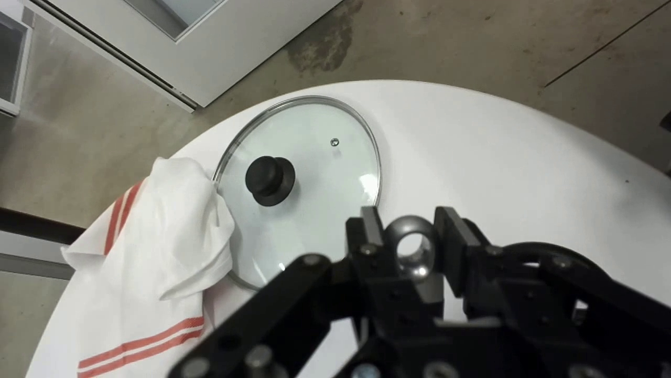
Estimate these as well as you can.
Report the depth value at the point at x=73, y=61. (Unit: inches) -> About 119.5 in.
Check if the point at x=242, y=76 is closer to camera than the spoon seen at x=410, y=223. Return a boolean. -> False
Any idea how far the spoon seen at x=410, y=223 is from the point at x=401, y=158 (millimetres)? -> roughly 263 mm
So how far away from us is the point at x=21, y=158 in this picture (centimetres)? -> That's 289.5 cm.
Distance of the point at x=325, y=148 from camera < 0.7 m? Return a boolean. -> True
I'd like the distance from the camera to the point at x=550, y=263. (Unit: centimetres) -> It's about 12.2 cm away.
